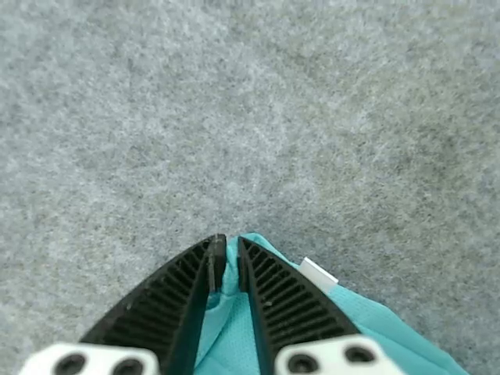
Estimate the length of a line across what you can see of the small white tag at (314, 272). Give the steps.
Actual size ≈ 1.6 cm
Opposite edges: (301, 262), (333, 287)
Size in pixels = sqrt((333 - 301)^2 + (287 - 262)^2) = 41 px
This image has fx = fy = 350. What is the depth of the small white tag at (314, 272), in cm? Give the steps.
Distance = focal length * actual size / size in pixels = 350 * 1.6 / 41 = 13.7 cm
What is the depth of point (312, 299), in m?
0.093
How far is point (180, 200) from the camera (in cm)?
14.1
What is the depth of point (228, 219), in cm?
14.2
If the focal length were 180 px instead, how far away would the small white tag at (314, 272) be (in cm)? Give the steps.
Distance = focal length * actual size / size in pixels = 180 * 1.6 / 41 = 7.0 cm
